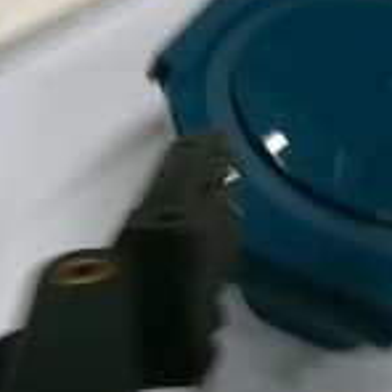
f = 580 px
The spot at pixel (321,308) sits 15.5cm from the camera.
Straight-line distance, the spot at pixel (228,359) to the blue lid at (382,88): 10.6cm.
The estimated depth of the spot at pixel (192,157) from the camera is 10.0cm.
Subtracting the depth of the spot at pixel (380,189) from that of the spot at pixel (62,11) gives 13.3cm.
The segment joining the spot at pixel (321,308) and the spot at pixel (170,326) has a length of 8.2cm.
